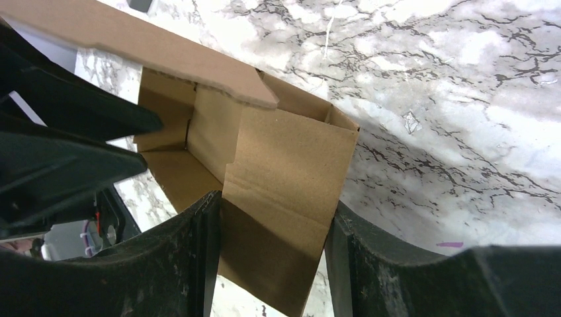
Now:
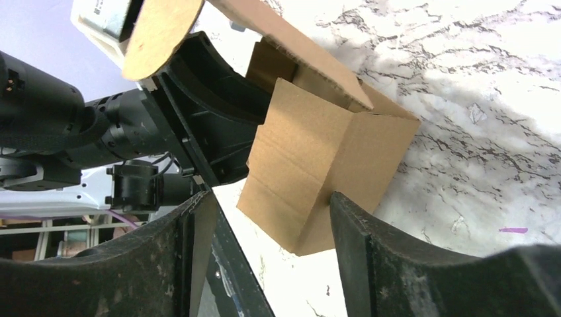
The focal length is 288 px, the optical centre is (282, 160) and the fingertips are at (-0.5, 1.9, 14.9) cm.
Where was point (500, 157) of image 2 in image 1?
[436, 170]
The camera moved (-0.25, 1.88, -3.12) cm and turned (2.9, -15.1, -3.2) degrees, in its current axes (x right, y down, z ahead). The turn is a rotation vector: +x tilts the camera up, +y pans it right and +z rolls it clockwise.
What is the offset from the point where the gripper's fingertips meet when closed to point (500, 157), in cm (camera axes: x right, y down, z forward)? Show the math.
In image 1: (436, 170)
Lens distortion: small
Without the rotation = (436, 170) rotated by (-2.9, 15.1, 3.2) degrees = (552, 201)
Parallax in x = 552 - 500 = 52 px
Pixels from centre = 552 - 282 = 270 px
Depth = (focal length × move right - pixels from centre × move ahead) / parallax = (288 × (-0.25) - 270 × (-3.12)) / 52 = (-72 - (-842.4)) / 52 = 770.4 / 52 = 14.8 cm
Right of the camera ≈ 11.4 cm
Down from the camera ≈ -0.1 cm
Offset = (right, down, depth) - fingertips = (11.4, -0.1, 14.8) - (-0.5, 1.9, 14.9) = (11.9, -2.0, -0.1) cm
Would closing now pinch that exact spot? no
